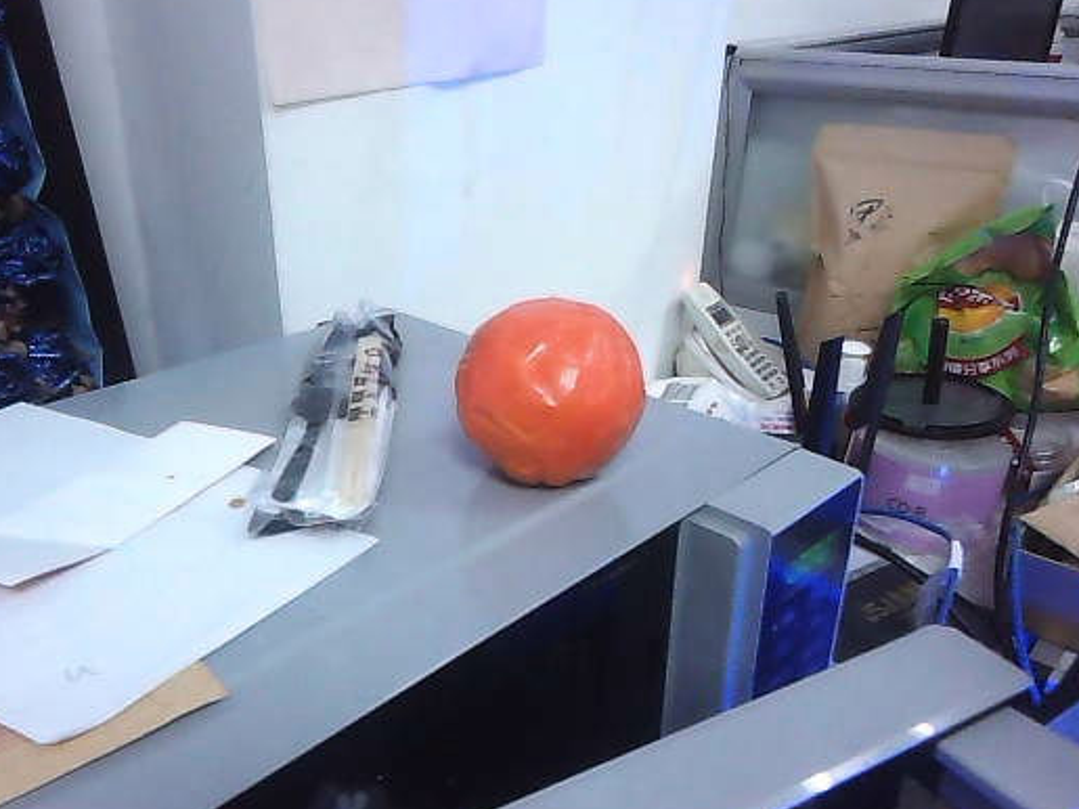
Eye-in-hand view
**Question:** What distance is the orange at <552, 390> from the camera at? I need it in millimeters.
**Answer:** 351 millimeters.

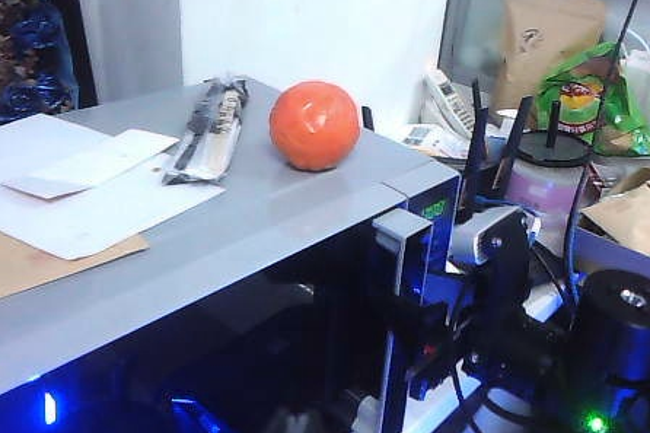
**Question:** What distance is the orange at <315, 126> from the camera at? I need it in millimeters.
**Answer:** 527 millimeters.

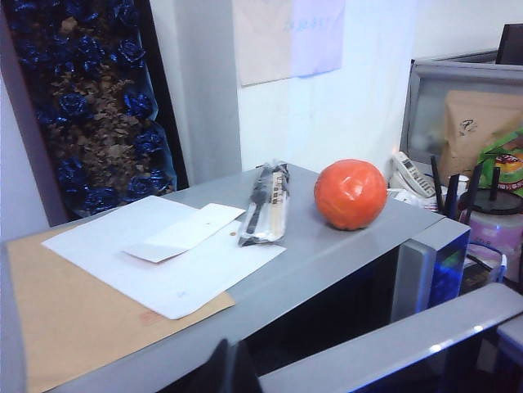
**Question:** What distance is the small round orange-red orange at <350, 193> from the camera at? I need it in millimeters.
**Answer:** 367 millimeters.

